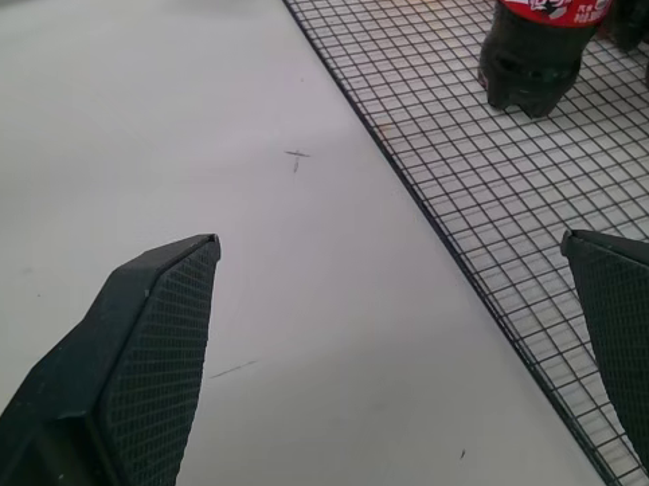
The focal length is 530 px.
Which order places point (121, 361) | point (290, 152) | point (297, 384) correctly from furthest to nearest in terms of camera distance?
point (290, 152)
point (297, 384)
point (121, 361)

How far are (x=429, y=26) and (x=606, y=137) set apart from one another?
0.155m

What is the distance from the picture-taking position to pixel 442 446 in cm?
20.5

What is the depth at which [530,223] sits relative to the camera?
0.275 m

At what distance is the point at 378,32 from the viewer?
382 mm

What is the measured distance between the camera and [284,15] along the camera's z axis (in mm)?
389

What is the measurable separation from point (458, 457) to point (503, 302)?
76mm

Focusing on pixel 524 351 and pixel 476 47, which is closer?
pixel 524 351

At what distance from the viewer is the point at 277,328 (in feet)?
0.764

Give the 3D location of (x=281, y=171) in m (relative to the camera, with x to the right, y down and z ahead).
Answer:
(-0.023, -0.040, 0.290)

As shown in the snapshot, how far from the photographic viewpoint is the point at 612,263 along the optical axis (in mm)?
84

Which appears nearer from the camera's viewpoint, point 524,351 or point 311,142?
point 524,351

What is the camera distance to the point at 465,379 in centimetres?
22.2

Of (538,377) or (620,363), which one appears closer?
(620,363)

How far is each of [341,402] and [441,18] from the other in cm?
31.1

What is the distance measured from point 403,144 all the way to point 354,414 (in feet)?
0.537

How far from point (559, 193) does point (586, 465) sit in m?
0.146

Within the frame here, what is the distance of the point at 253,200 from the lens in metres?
0.276

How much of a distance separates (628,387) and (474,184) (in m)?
0.223

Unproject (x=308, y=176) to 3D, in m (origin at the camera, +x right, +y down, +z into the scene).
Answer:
(-0.008, -0.037, 0.289)

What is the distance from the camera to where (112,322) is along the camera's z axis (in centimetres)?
6.8

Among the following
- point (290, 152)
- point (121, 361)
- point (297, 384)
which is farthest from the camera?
point (290, 152)

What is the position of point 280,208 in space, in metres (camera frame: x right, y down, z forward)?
(-0.023, -0.018, 0.274)
